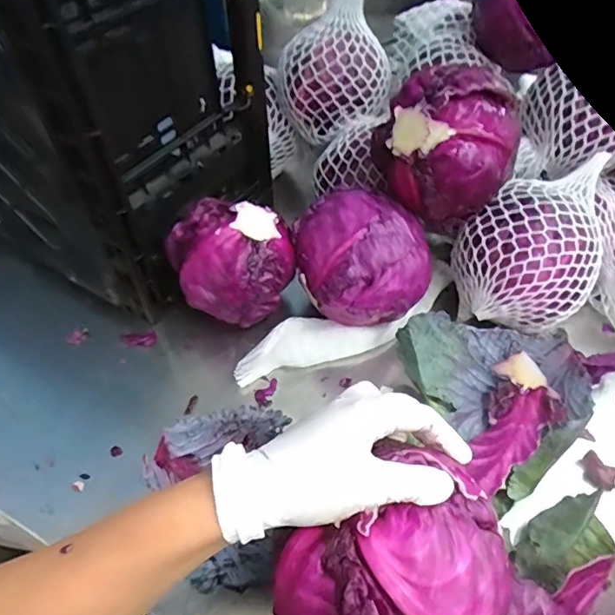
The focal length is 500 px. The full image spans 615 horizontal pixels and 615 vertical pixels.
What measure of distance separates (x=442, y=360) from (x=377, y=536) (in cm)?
21.2

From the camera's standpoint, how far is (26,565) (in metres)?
0.262

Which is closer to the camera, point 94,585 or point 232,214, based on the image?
point 94,585

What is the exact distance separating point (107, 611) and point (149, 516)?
50 mm

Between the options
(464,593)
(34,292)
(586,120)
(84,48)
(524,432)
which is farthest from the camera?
(34,292)

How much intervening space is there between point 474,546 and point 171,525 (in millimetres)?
159

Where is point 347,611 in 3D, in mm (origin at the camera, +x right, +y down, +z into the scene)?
(19, 145, 225)

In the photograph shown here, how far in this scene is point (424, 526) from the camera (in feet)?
0.816

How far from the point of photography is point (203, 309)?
1.536 ft

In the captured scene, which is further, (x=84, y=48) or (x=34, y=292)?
(x=34, y=292)

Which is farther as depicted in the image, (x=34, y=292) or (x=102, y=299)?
(x=34, y=292)

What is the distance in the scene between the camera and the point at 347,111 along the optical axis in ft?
1.761

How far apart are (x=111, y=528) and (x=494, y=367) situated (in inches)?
12.83

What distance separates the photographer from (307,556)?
254mm

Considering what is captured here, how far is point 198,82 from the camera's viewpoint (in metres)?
0.469

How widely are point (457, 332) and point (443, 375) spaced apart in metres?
0.040

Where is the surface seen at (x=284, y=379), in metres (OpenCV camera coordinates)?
(-0.021, 0.069, 0.475)

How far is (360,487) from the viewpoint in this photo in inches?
9.77

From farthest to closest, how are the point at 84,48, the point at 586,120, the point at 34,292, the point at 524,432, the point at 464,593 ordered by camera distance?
the point at 34,292 > the point at 586,120 > the point at 524,432 > the point at 84,48 > the point at 464,593

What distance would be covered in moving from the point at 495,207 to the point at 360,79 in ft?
0.653

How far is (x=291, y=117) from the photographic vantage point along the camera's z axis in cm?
59.7

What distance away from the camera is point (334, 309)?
44.0 centimetres

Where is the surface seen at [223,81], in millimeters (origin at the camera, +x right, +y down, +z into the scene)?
(-92, -254, 597)
